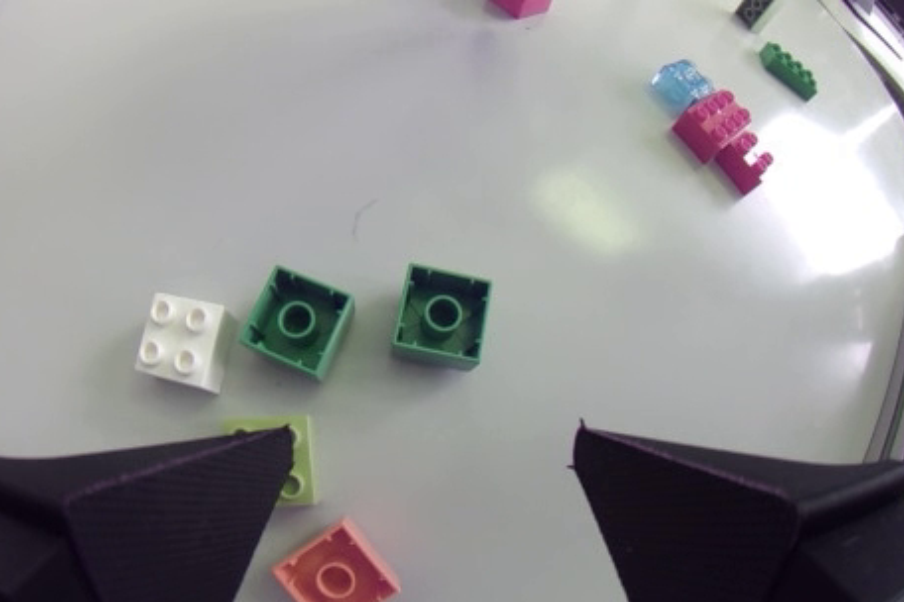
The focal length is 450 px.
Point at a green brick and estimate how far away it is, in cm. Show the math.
Location: (439, 333)
Edge pixels: (400, 309), (483, 326)
Size in pixels = √((483 − 400)² + (326 − 309)²) = 85 px
Actual size ≈ 3.2 cm
Depth = focal length × actual size ÷ size in pixels = 450 × 3.2 ÷ 85 = 16.9 cm
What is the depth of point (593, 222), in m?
0.204
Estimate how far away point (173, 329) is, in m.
0.148
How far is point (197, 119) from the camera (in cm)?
19.7
